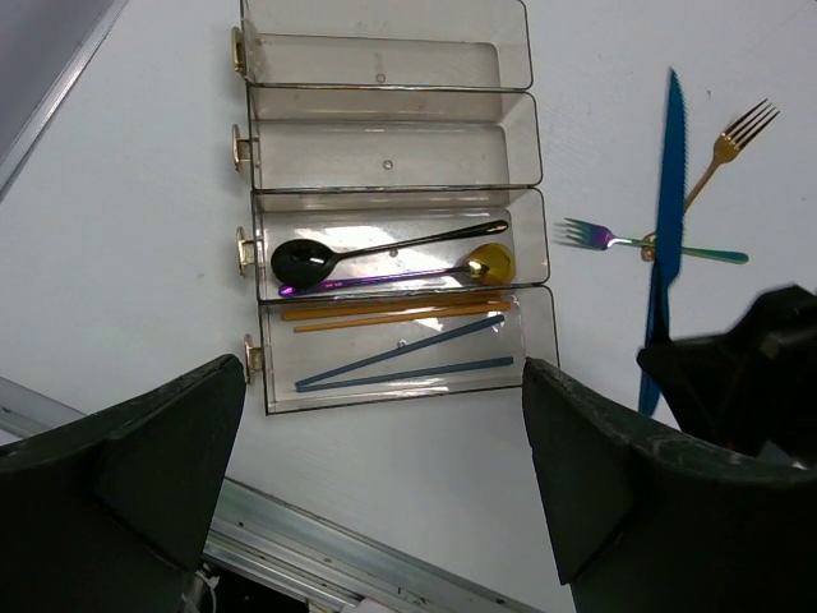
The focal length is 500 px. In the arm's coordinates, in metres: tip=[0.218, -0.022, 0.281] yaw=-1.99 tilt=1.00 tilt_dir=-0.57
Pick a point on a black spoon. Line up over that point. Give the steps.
Black spoon: at (301, 262)
Going straight down, the gripper lands at: (318, 362)
Offset right in the image ≈ -0.016 m
Offset up in the image ≈ 0.078 m
Image right, in the arm's axes = (cos(yaw), sin(yaw)) = (cos(-1.99), sin(-1.99)) = (-0.407, -0.913)
Image up, in the arm's axes = (-sin(yaw), cos(yaw)) = (0.913, -0.407)
Move = offset right × image right + offset up × image up = -0.016 × (-0.407, -0.913) + 0.078 × (0.913, -0.407) = (0.078, -0.017) m
Target = tip + move = (0.218, -0.022) + (0.078, -0.017) = (0.296, -0.039) m
Length of the move = √(0.078² + (-0.017)²) = 0.080 m
Lined up already (within 0.02 m)? 0.080 ≥ 0.02, so no
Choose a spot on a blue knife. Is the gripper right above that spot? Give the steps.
Blue knife: at (661, 280)
Going straight down, the gripper lands at: (318, 362)
Offset right in the image ≈ 0.182 m
Offset up in the image ≈ 0.048 m
Image right, in the arm's axes = (cos(yaw), sin(yaw)) = (cos(-1.99), sin(-1.99)) = (-0.407, -0.913)
Image up, in the arm's axes = (-sin(yaw), cos(yaw)) = (0.913, -0.407)
Move = offset right × image right + offset up × image up = 0.182 × (-0.407, -0.913) + 0.048 × (0.913, -0.407) = (-0.030, -0.186) m
Target = tip + move = (0.218, -0.022) + (-0.030, -0.186) = (0.188, -0.208) m
Length of the move = √((-0.030)² + (-0.186)²) = 0.188 m
Lined up (within 0.02 m)? 0.188 ≥ 0.02, so no
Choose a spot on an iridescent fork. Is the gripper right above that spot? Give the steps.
Iridescent fork: at (589, 235)
Going straight down, the gripper lands at: (318, 362)
Offset right in the image ≈ 0.250 m
Offset up in the image ≈ 0.120 m
Image right, in the arm's axes = (cos(yaw), sin(yaw)) = (cos(-1.99), sin(-1.99)) = (-0.407, -0.913)
Image up, in the arm's axes = (-sin(yaw), cos(yaw)) = (0.913, -0.407)
Move = offset right × image right + offset up × image up = 0.250 × (-0.407, -0.913) + 0.120 × (0.913, -0.407) = (0.008, -0.277) m
Target = tip + move = (0.218, -0.022) + (0.008, -0.277) = (0.226, -0.299) m
Length of the move = √(0.008² + (-0.277)²) = 0.277 m
Lined up (within 0.02 m)? 0.277 ≥ 0.02, so no
